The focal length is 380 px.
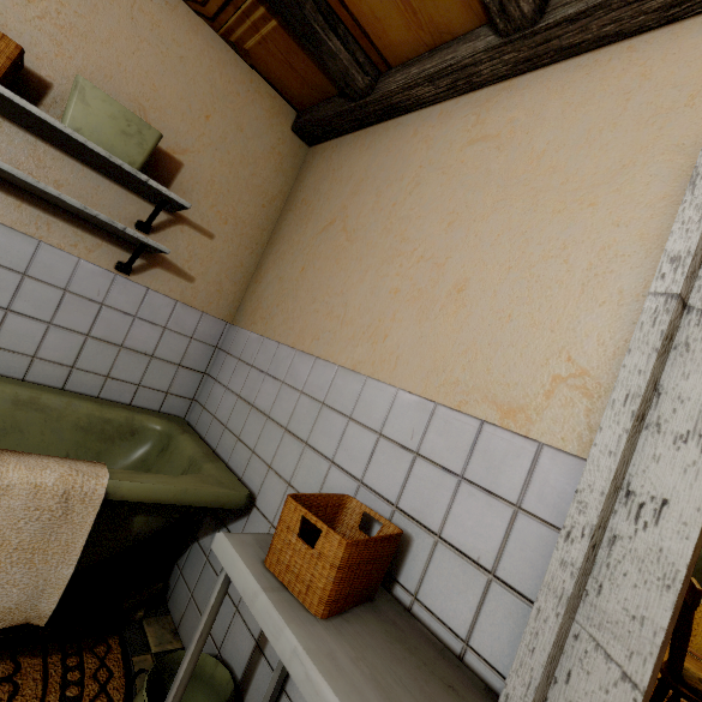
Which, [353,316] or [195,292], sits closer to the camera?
[353,316]

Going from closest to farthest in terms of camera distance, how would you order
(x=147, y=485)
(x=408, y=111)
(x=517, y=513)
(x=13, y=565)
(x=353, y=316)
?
(x=517, y=513) < (x=13, y=565) < (x=147, y=485) < (x=353, y=316) < (x=408, y=111)

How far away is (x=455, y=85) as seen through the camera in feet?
5.61

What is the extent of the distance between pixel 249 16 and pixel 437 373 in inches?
80.6

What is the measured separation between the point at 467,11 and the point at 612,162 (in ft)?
2.94

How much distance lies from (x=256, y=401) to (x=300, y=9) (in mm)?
1808

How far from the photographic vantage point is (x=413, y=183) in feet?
5.80

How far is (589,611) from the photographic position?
859 millimetres

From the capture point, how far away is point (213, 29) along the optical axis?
212 centimetres

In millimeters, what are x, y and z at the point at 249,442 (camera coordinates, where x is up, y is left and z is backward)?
(-466, 524, -1952)

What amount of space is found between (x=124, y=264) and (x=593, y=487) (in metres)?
2.28

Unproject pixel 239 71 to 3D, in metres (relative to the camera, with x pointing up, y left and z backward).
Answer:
(1.66, 0.66, -2.26)

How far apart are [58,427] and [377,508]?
1694mm

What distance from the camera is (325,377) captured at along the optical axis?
172cm

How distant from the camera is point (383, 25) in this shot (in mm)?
1705

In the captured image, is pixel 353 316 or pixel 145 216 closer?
pixel 353 316

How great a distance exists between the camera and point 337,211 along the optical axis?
2120 millimetres

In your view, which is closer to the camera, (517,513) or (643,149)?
(517,513)

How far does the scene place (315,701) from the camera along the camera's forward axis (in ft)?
2.34

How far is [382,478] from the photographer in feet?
4.40

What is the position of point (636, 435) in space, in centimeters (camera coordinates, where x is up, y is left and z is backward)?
(-19, -65, -90)

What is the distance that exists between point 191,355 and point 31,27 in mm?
1698

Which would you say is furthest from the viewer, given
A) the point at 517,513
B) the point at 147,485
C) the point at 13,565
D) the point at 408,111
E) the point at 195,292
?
the point at 195,292
